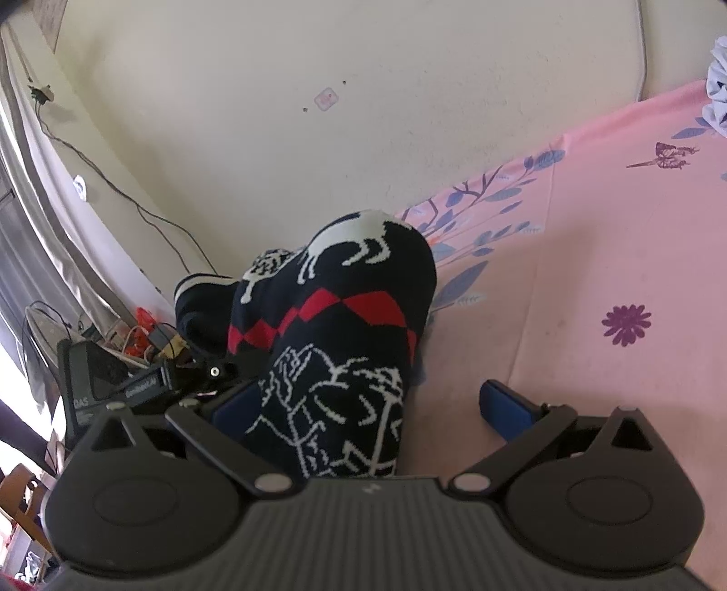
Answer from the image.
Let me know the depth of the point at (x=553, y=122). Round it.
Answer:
Looks like 30 centimeters.
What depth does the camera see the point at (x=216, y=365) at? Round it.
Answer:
Its depth is about 20 centimeters.
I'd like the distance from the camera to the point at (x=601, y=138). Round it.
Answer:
Somewhere near 27 centimeters.
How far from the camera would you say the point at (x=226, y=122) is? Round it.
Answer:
About 48 centimeters.
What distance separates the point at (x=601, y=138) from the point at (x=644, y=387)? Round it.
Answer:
Looks like 31 centimeters.
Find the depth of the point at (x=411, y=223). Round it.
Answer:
It's roughly 45 centimeters from the lens.
